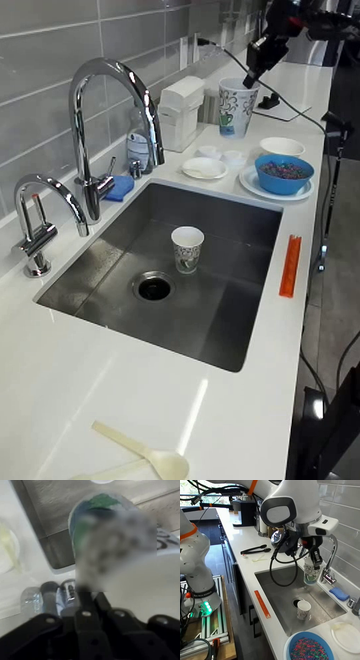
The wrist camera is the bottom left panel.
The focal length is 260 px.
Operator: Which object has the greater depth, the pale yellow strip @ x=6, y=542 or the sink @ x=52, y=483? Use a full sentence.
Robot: Of the pale yellow strip @ x=6, y=542 and the sink @ x=52, y=483, the one with the larger depth is the sink.
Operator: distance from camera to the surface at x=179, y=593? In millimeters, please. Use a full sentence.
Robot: Measured from the camera, the surface at x=179, y=593 is 188 millimeters away.
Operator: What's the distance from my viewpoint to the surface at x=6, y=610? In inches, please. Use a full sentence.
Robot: In this image, the depth of the surface at x=6, y=610 is roughly 25.2 inches.
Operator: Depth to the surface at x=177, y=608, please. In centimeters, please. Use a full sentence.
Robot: The surface at x=177, y=608 sits 19.5 centimeters from the camera.
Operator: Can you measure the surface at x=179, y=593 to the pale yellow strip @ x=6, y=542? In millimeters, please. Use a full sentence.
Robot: The straight-line distance between the surface at x=179, y=593 and the pale yellow strip @ x=6, y=542 is 371 millimeters.
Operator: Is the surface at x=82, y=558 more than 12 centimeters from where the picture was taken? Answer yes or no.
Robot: yes
